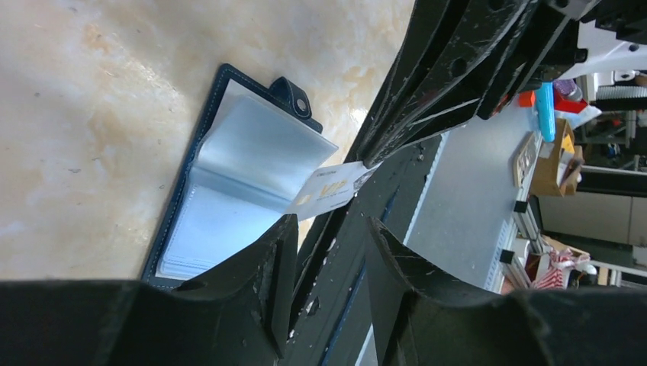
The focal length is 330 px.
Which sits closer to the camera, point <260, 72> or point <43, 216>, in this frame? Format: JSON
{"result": "point <43, 216>"}
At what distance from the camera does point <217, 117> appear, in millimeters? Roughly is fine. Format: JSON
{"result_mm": 223}
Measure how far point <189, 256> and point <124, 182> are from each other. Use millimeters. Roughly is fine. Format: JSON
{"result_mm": 62}
